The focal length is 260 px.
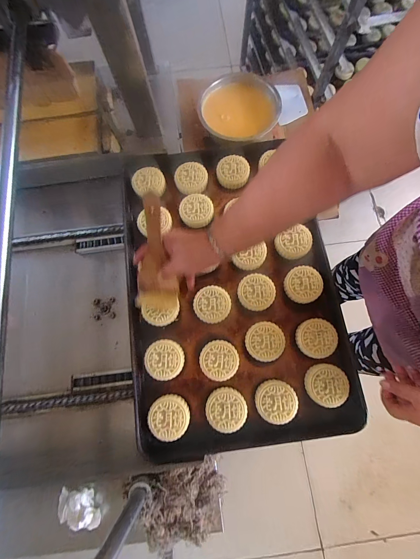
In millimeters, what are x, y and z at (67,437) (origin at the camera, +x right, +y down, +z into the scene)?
(-300, 335, 544)

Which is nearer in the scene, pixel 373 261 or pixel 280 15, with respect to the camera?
pixel 373 261

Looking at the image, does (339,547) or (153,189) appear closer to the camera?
(153,189)

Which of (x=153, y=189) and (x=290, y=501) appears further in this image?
(x=290, y=501)

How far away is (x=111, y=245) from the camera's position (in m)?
0.56

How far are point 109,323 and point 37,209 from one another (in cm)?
32.9

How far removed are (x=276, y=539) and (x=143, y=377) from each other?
107.1 cm

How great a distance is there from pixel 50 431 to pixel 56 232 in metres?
0.43

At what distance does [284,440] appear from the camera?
440mm

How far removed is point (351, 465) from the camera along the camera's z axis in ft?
3.48

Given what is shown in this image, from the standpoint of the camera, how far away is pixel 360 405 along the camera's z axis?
45.2 centimetres

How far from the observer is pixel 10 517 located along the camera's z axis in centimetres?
51.2

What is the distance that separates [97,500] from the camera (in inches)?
18.82

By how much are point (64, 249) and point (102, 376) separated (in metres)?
0.30

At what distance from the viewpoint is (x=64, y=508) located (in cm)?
44.9

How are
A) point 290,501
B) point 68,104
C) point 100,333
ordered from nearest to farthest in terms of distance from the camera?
1. point 100,333
2. point 68,104
3. point 290,501

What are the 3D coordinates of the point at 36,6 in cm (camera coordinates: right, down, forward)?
(-27.6, -43.3, 40.8)

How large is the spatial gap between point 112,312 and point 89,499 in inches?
13.19

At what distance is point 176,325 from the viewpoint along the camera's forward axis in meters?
0.51

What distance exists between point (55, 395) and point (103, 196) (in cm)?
44.2

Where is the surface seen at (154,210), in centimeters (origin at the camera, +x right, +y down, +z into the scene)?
(-8.1, -10.1, 37.8)

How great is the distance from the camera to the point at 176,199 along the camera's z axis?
58.3 centimetres

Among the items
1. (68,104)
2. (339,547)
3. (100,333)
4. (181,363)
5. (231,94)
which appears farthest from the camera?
(339,547)
